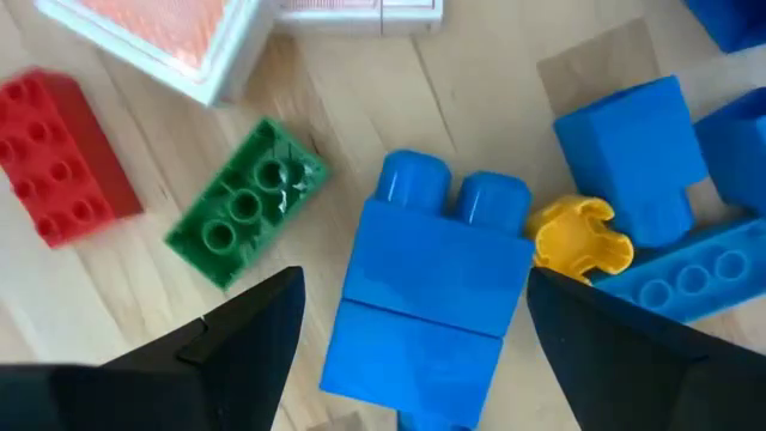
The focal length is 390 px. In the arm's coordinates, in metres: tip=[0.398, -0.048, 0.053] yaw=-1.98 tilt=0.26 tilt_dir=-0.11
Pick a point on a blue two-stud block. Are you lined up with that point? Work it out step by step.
Blue two-stud block: at (425, 287)
Where the gripper would land: (420, 265)
Error right in the picture ≈ 0.002 m
Error up in the picture ≈ -0.009 m
Picture right, in the arm's axes = (cos(yaw), sin(yaw)) = (cos(-1.98), sin(-1.98)) = (-0.398, -0.917)
Picture up, in the arm's axes = (-sin(yaw), cos(yaw)) = (0.917, -0.398)
Move = error right × picture right + error up × picture up = 0.002 × (-0.398, -0.917) + (-0.009) × (0.917, -0.398) = (-0.009, 0.002) m
New position = tip + move = (0.398, -0.048) + (-0.009, 0.002) = (0.389, -0.046) m
Distance to move = √((-0.009)² + 0.002²) = 0.009 m
Lined up (within 0.02 m)? 0.009 < 0.02, so yes
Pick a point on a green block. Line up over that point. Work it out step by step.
Green block: at (245, 204)
Where the gripper would land: (420, 265)
Error right in the picture ≈ -0.069 m
Error up in the picture ≈ 0.020 m
Picture right, in the arm's axes = (cos(yaw), sin(yaw)) = (cos(-1.98), sin(-1.98)) = (-0.398, -0.917)
Picture up, in the arm's axes = (-sin(yaw), cos(yaw)) = (0.917, -0.398)
Move = error right × picture right + error up × picture up = -0.069 × (-0.398, -0.917) + 0.020 × (0.917, -0.398) = (0.046, 0.055) m
New position = tip + move = (0.398, -0.048) + (0.046, 0.055) = (0.444, 0.007) m
Distance to move = √(0.046² + 0.055²) = 0.072 m
Lined up to begin with (within 0.02 m)? 0.072 ≥ 0.02, so no
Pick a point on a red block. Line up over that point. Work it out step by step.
Red block: at (66, 157)
Where the gripper would land: (420, 265)
Error right in the picture ≈ -0.138 m
Error up in the picture ≈ 0.040 m
Picture right, in the arm's axes = (cos(yaw), sin(yaw)) = (cos(-1.98), sin(-1.98)) = (-0.398, -0.917)
Picture up, in the arm's axes = (-sin(yaw), cos(yaw)) = (0.917, -0.398)
Move = error right × picture right + error up × picture up = -0.138 × (-0.398, -0.917) + 0.040 × (0.917, -0.398) = (0.092, 0.111) m
New position = tip + move = (0.398, -0.048) + (0.092, 0.111) = (0.490, 0.063) m
Distance to move = √(0.092² + 0.111²) = 0.144 m
Lined up to begin with (within 0.02 m)? 0.144 ≥ 0.02, so no
